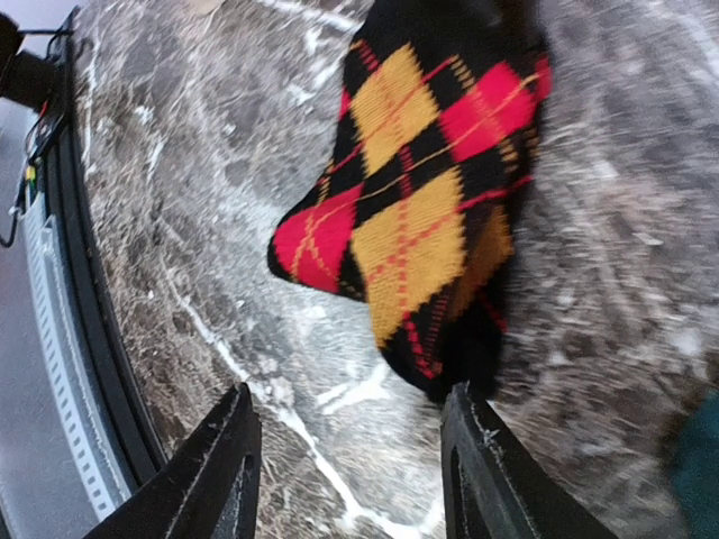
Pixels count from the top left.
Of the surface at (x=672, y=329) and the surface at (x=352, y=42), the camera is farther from the surface at (x=352, y=42).
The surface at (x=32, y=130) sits 31.8 cm from the camera.
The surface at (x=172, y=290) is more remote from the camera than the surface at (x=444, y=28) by 6.3 cm.
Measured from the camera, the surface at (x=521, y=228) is 12.9 cm away.
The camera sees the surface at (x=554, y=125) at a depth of 12.7 cm.
